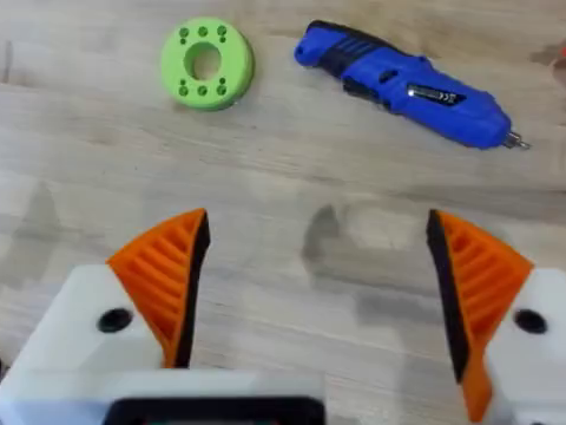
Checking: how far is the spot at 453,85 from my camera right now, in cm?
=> Roughly 35.9 cm.
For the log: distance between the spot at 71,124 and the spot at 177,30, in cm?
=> Roughly 15.3 cm.
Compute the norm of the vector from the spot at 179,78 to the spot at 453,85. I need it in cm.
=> Roughly 25.6 cm.
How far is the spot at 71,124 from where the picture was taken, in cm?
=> Roughly 47.1 cm.
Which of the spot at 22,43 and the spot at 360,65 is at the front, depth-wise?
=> The spot at 360,65.
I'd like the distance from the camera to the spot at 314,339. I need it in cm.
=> Roughly 42.4 cm.
